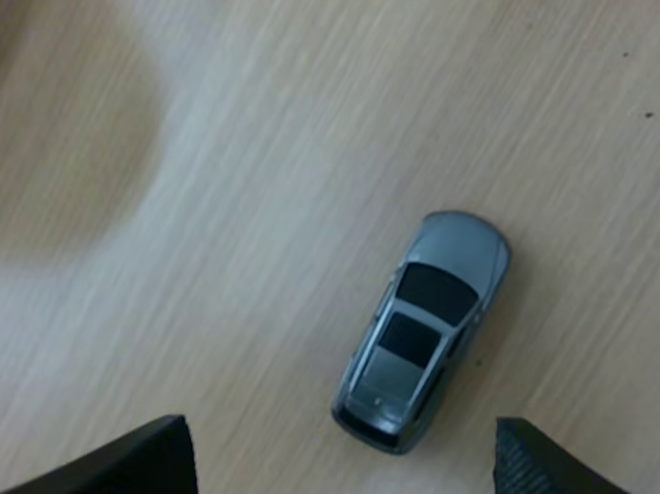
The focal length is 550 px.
**Confirm or deny: the small grey car is wider than 1 cm.**
Yes.

**Let me know the depth of the small grey car. No need to be exact. Reply in plain English.**
Maybe 13 cm.

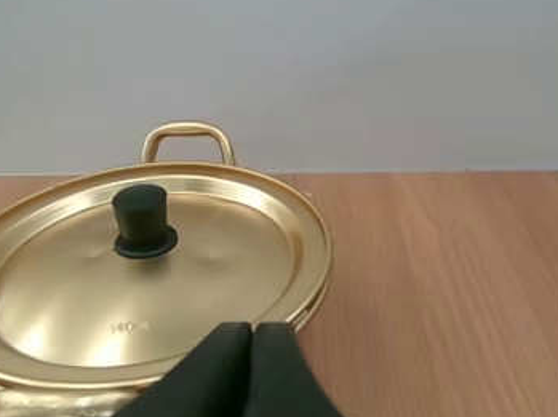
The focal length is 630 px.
**Let me know the depth of the black knob. No need to be exact. Reply in plain English.**
Maybe 26 cm.

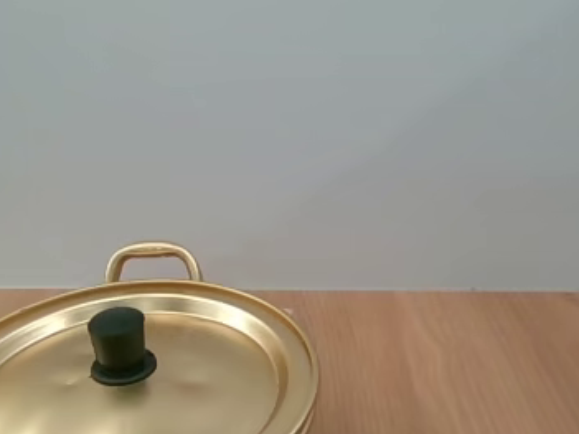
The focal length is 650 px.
**Let me know the depth of the black knob. No need to be exact. Reply in plain English.**
Maybe 26 cm.

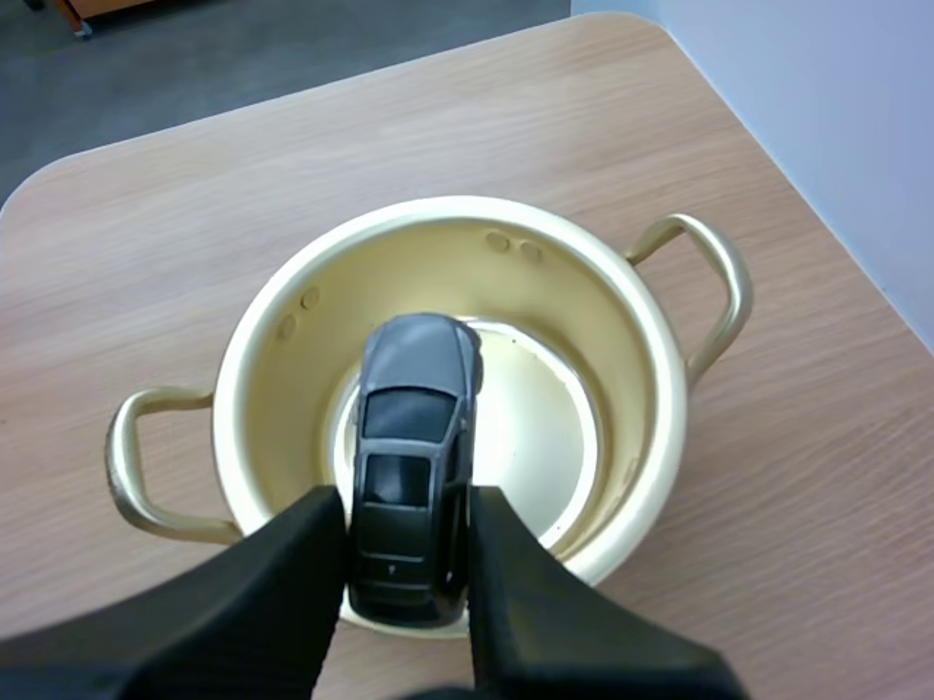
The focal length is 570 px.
**Let me know the depth of the small grey toy car. No need to be exact. Reply in plain English.**
Maybe 11 cm.

